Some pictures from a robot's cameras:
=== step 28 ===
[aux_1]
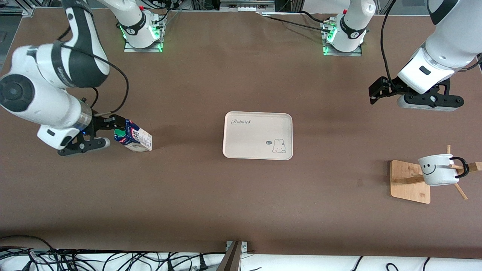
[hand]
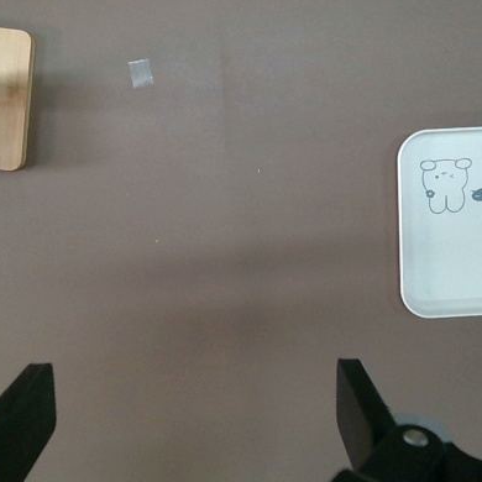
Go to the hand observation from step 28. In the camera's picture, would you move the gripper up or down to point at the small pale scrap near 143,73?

Up.

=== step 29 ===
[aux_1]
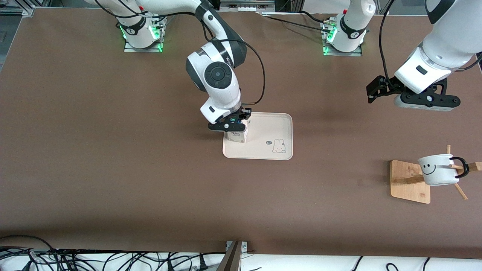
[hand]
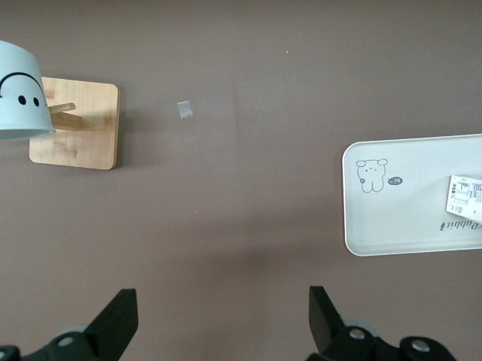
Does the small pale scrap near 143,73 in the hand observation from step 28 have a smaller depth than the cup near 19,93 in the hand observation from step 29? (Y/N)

N.

